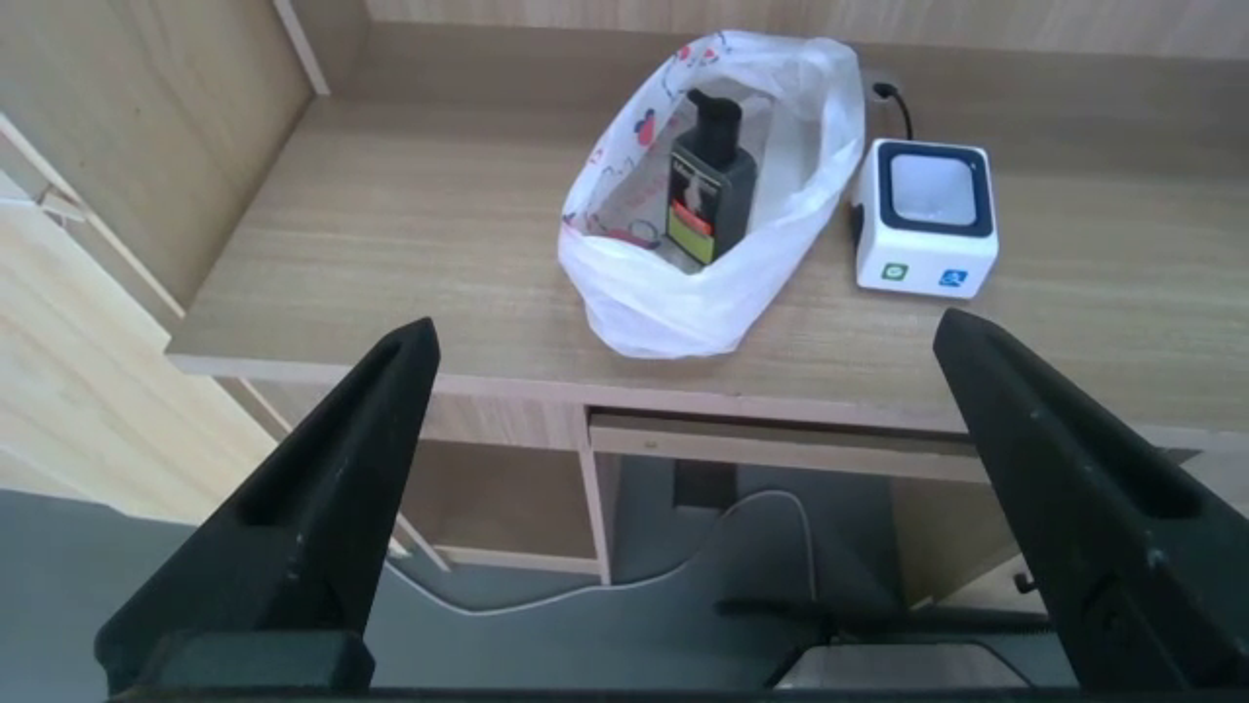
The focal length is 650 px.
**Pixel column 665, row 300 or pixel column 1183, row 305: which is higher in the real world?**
Pixel column 665, row 300

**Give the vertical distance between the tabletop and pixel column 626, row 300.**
2.4 inches

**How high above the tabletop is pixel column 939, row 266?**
1.4 inches

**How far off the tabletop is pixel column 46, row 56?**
6.5 inches

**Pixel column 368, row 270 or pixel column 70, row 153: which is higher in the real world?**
Pixel column 70, row 153

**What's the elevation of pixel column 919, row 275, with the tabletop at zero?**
0.9 inches

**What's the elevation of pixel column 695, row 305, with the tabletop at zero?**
2.7 inches

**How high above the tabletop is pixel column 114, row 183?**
3.3 inches

